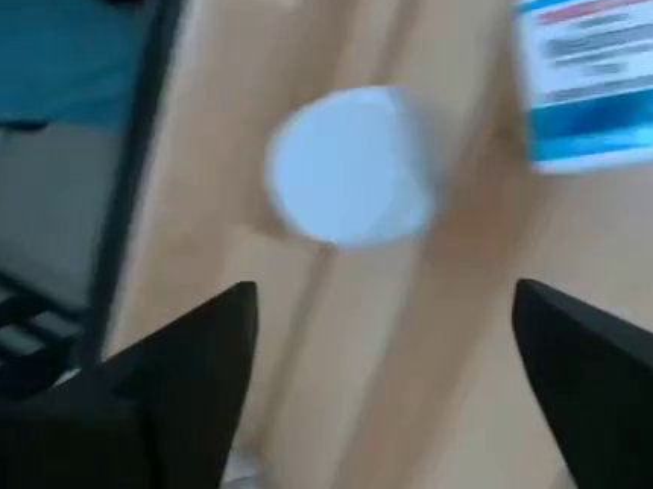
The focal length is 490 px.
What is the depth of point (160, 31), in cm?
23.2
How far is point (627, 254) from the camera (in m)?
0.189
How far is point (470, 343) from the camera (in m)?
0.211
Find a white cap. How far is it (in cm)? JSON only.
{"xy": [348, 184], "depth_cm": 13.1}
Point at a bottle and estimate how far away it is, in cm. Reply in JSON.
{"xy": [605, 25], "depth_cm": 14.7}
